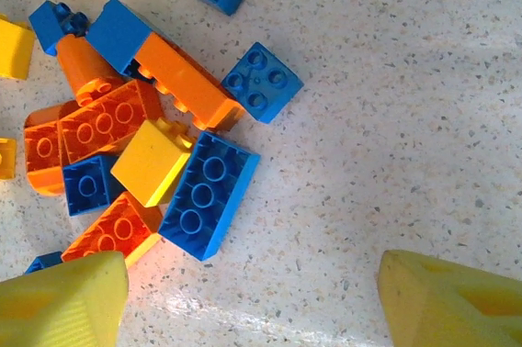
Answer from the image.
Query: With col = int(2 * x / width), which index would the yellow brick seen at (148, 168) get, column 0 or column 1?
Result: column 0
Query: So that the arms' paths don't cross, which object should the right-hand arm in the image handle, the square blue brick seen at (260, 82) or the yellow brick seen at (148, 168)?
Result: the square blue brick
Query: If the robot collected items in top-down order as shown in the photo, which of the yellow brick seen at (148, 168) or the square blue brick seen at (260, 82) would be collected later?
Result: the yellow brick
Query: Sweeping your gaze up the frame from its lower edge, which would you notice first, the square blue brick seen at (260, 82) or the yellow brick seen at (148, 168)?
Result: the yellow brick
